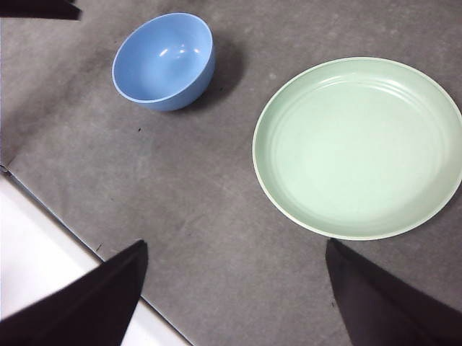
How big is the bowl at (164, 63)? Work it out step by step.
Actual size ≈ 13.1 cm
Opposite edges: (113, 61), (214, 61)
Size in pixels = 214 - 113 = 101 px
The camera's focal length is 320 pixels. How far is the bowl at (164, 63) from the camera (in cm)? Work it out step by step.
Depth = focal length * actual size / size in pixels = 320 * 13.1 / 101 = 41.5 cm
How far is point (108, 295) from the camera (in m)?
0.092
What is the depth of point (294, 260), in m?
0.320
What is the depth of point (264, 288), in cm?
31.8
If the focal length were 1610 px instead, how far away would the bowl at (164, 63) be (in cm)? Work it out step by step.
Depth = focal length * actual size / size in pixels = 1610 * 13.1 / 101 = 208.8 cm
